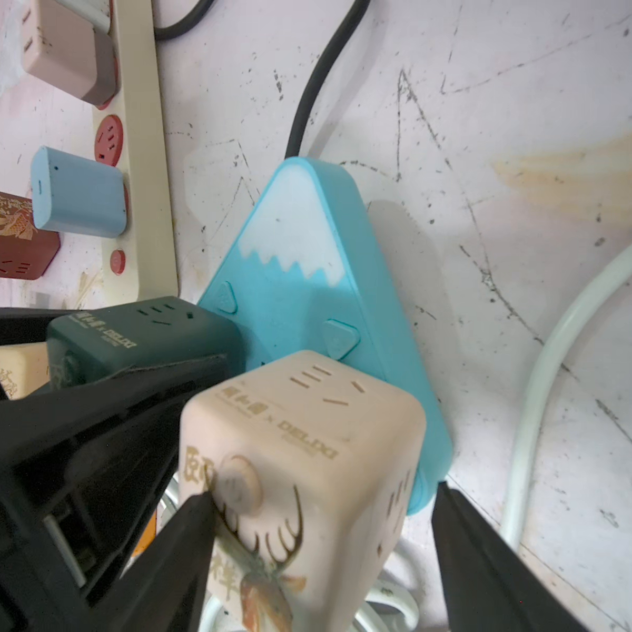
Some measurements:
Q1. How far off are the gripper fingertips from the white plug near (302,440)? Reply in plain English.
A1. The white plug near (302,440) sits 2.4 cm from the gripper's fingertips.

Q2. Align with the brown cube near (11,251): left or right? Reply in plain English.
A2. The brown cube near (11,251) lies to the gripper's left.

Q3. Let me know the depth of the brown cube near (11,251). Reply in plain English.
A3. The brown cube near (11,251) sits 32.9 cm from the camera.

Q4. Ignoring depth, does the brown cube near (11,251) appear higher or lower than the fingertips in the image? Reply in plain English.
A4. The brown cube near (11,251) is higher in the image.

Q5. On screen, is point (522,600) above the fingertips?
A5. No.

